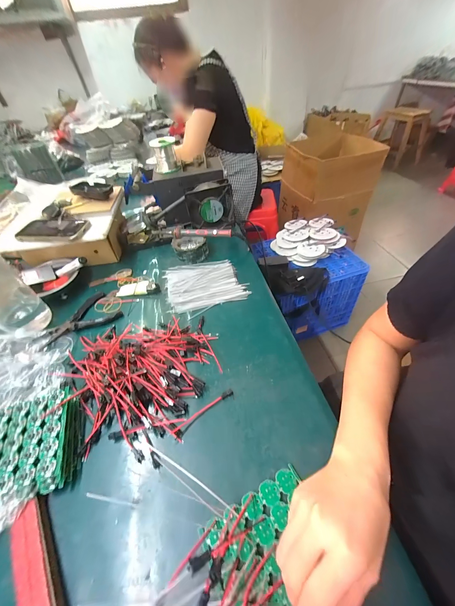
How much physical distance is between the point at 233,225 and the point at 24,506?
65.7 centimetres

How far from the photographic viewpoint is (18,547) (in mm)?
245

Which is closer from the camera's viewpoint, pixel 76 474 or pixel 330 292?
pixel 76 474

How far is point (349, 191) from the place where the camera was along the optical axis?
1316mm

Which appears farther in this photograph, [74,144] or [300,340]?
[74,144]

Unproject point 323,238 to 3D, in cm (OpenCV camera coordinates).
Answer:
(43.8, -29.3, 109.0)

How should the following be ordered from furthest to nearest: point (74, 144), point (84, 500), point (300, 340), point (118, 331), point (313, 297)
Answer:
point (74, 144) → point (300, 340) → point (313, 297) → point (118, 331) → point (84, 500)

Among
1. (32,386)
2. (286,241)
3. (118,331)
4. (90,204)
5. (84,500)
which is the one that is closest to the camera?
(84,500)

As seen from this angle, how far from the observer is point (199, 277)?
1.725 feet

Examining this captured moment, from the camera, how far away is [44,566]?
0.777 ft

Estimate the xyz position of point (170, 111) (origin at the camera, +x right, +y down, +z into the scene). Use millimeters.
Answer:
(-466, -1571, 1963)

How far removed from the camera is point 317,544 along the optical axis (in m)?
0.187

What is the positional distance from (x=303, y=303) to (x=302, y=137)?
5.675 feet

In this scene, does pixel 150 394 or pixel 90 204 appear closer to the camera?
pixel 150 394

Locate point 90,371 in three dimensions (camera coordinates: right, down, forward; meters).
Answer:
(-0.214, 0.107, 0.376)

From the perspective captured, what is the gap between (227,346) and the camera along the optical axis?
408 mm

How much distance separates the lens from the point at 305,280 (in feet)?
3.084

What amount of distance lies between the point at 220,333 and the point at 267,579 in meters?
0.292

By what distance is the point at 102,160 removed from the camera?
119.8 cm

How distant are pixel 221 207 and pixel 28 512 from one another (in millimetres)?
637

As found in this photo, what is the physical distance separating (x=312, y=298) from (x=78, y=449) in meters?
0.896

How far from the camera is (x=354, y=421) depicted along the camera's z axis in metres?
0.278

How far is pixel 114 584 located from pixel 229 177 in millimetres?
1246
